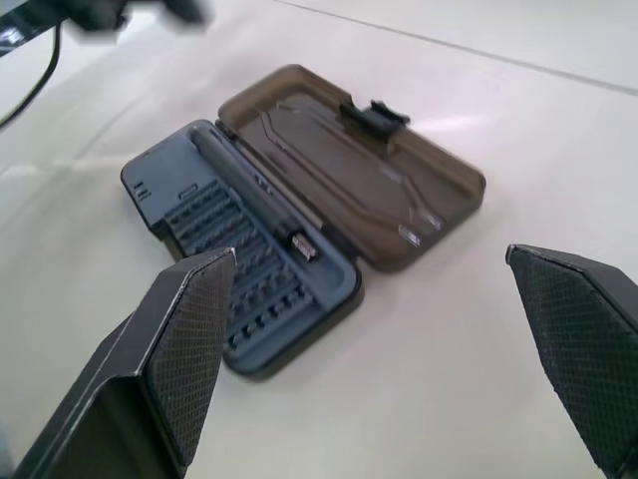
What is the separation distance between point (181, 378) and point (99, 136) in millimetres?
375

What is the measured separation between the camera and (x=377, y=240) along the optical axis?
0.723 ft

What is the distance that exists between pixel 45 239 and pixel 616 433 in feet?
1.146

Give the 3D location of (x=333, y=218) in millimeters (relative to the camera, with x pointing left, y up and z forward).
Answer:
(-12, 13, 236)

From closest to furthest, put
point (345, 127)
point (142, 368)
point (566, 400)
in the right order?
point (142, 368) → point (566, 400) → point (345, 127)

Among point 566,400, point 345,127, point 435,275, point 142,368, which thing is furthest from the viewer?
point 345,127

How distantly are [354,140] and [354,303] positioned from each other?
0.413ft

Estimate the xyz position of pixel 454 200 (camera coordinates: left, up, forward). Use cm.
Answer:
(-8.1, 2.2, 22.7)

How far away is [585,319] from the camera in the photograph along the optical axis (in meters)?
0.072

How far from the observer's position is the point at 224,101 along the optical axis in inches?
14.21

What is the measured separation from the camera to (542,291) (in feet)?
0.285

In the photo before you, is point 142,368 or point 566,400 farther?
point 566,400

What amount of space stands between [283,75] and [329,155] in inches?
4.27

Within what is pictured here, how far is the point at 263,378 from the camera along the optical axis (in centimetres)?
19.4

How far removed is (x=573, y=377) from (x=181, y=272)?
7.9 centimetres

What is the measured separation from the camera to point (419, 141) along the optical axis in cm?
25.3

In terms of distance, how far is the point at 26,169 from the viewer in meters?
0.366

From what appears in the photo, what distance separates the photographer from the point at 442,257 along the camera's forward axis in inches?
8.34

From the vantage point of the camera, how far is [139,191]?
0.285 metres

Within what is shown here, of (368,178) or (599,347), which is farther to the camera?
(368,178)

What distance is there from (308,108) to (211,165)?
0.090 metres

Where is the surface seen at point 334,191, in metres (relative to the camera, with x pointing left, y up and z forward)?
(-0.013, 0.030, 0.250)

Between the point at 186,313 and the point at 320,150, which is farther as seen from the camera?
the point at 320,150
